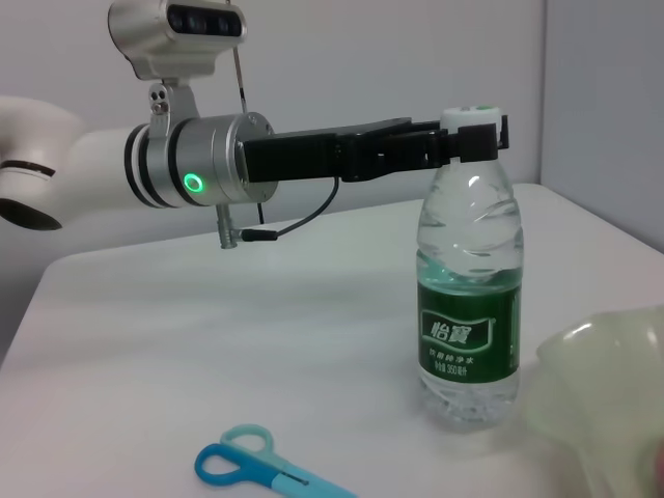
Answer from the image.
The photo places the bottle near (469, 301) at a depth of 34.0 cm.
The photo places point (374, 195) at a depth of 79.1 cm.
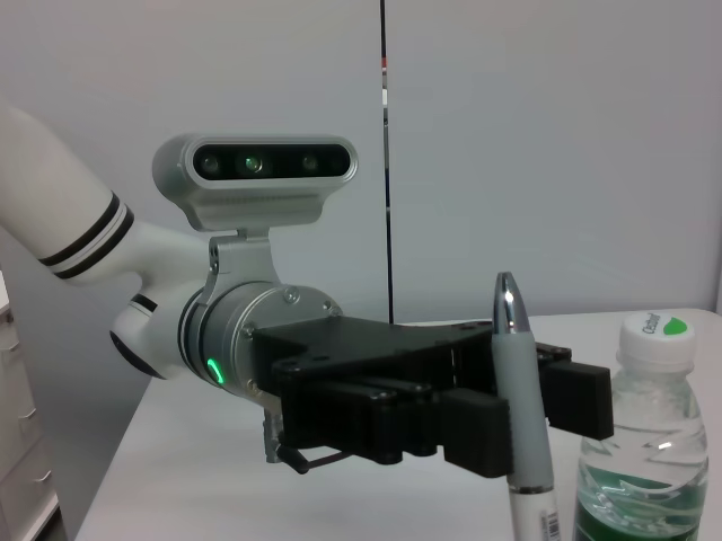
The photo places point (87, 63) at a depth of 66.6 cm.
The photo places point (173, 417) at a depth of 57.8 cm.
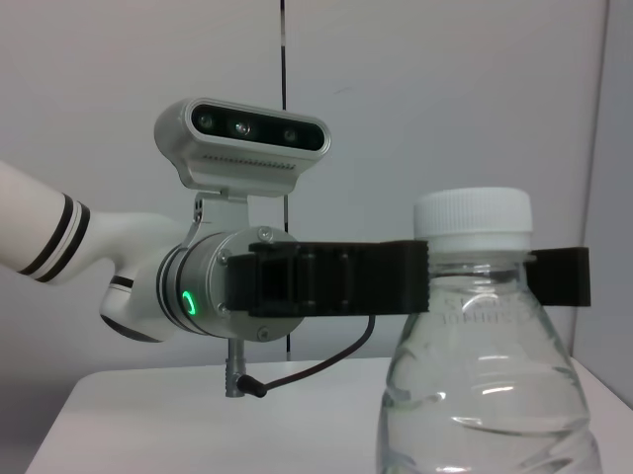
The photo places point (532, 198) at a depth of 71.6 cm.
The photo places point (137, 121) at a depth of 66.3 cm.
